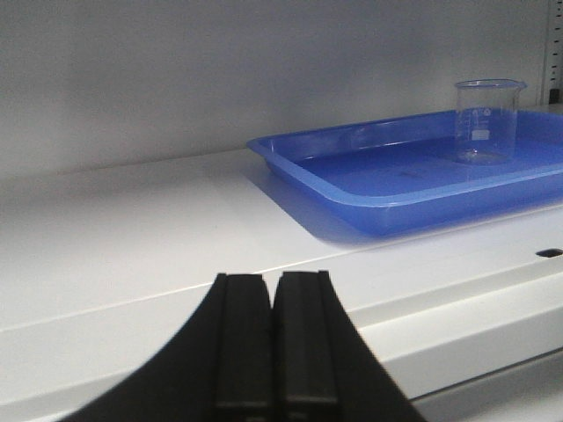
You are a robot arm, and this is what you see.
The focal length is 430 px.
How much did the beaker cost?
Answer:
Can't tell from the photo.
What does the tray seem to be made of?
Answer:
Blue plastic, it seems.
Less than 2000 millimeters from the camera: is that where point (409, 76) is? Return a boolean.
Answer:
True
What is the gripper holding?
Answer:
The gripper doesn't appear to be holding anything.
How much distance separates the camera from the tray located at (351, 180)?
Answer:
About 399 millimeters.
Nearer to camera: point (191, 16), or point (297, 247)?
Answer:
Point (297, 247).
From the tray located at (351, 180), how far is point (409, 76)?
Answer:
About 327 millimeters.
